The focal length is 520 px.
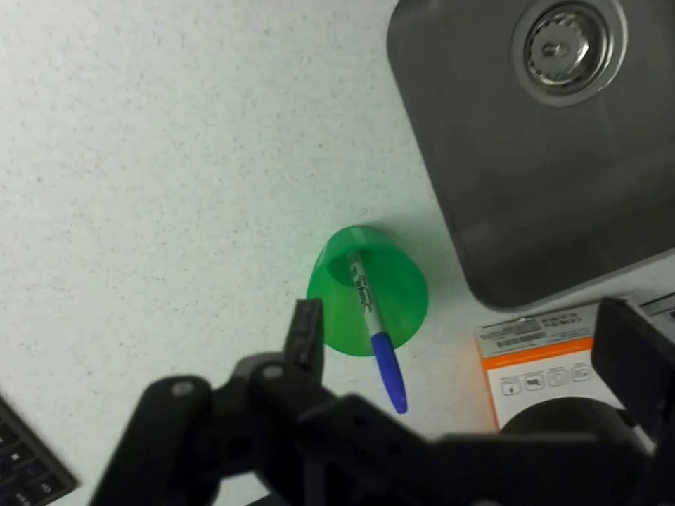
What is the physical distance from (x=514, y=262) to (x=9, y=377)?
0.411m

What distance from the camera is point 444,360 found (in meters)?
0.437

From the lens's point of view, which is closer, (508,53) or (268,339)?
(508,53)

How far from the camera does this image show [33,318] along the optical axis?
40.2 cm

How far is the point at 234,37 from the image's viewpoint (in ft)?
1.105

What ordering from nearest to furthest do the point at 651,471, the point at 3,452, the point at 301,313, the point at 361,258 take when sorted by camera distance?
the point at 651,471
the point at 301,313
the point at 361,258
the point at 3,452

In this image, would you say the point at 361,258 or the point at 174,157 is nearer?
the point at 361,258

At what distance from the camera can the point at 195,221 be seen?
381 mm

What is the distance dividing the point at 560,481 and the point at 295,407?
50 millimetres

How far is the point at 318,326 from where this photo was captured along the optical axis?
14.4cm

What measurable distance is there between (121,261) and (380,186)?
200 millimetres

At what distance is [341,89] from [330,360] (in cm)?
21.7

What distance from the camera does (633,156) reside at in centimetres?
37.9

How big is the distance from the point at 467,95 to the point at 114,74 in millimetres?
236

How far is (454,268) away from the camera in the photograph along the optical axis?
0.407 metres

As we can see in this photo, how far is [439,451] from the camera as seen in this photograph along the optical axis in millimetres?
85

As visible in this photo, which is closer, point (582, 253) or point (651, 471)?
point (651, 471)

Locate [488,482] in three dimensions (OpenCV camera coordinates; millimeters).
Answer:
(23, 35, 78)

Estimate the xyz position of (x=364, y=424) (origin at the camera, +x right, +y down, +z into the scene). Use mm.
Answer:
(5, 30, 91)

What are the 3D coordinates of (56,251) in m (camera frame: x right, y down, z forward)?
(-0.204, -0.001, 0.384)

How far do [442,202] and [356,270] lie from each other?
110 millimetres

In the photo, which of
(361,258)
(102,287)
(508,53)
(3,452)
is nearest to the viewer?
(361,258)

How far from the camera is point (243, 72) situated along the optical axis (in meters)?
0.345
